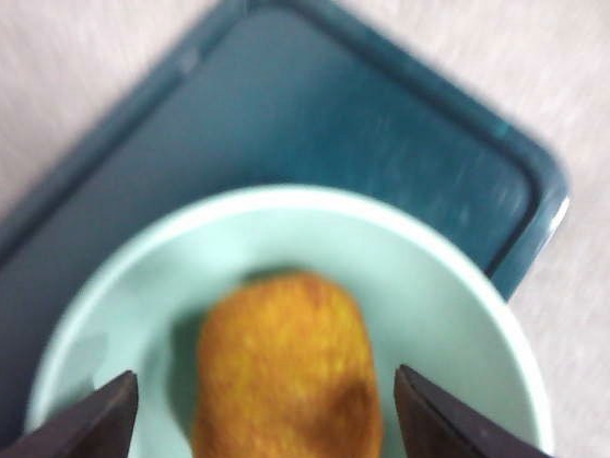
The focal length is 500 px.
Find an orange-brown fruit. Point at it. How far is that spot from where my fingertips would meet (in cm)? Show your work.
Where the fingertips would meet: pixel (272, 382), depth ≈ 12.3 cm
Orange-brown fruit: pixel (288, 398), depth ≈ 12.9 cm
Ahead = object depth − fingertip depth = 12.9 − 12.3 = 0.6 cm
Right of the fingertips ≈ 0.4 cm
Down from the fingertips ≈ 0.6 cm
Total distance = √(ahead² + right² + down²) = √(0.6² + 0.4² + 0.6²) = 0.9 cm
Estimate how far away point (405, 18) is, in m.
0.214
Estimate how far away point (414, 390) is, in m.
0.107
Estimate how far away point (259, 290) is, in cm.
14.6
